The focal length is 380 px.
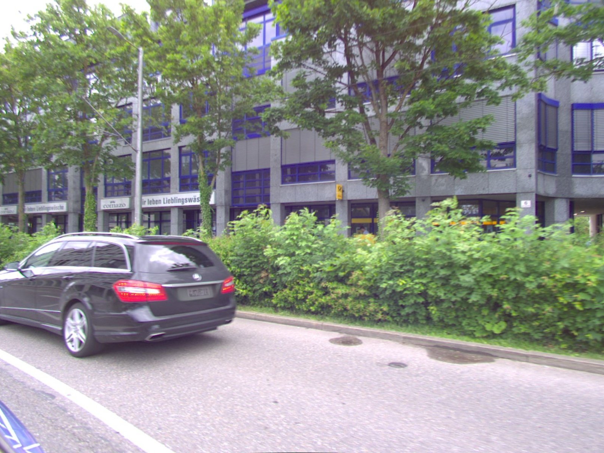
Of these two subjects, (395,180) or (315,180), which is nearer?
(395,180)

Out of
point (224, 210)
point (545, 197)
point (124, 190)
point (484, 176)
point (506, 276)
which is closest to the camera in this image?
point (506, 276)

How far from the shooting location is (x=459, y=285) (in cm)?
526

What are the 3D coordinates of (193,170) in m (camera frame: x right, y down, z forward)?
(-7.13, -3.60, 24.71)

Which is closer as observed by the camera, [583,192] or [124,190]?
[583,192]

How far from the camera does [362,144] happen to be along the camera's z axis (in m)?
11.1

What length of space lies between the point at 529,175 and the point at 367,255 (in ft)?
36.8

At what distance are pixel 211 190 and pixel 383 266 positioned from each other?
1197 cm

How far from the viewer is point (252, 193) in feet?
69.2

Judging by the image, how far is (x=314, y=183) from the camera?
726 inches

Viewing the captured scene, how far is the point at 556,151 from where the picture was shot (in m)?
15.8

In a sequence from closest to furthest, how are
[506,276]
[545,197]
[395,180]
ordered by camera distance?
[506,276], [395,180], [545,197]

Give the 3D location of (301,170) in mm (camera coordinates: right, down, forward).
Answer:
(-20, -2751, 18937)

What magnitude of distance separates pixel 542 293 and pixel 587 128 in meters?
15.2

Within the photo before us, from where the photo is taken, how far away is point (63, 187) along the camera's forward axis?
1159 inches

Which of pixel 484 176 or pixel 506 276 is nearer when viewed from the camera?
pixel 506 276

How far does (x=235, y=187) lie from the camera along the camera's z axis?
70.8 ft

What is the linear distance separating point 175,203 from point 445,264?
20.1 m

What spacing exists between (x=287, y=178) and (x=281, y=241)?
1247 cm

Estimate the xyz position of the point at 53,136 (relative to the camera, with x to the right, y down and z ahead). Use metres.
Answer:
(-14.83, -5.19, 22.37)

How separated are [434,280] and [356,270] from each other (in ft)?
4.30

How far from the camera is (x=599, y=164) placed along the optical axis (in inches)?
627

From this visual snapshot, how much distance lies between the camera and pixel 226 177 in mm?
21407
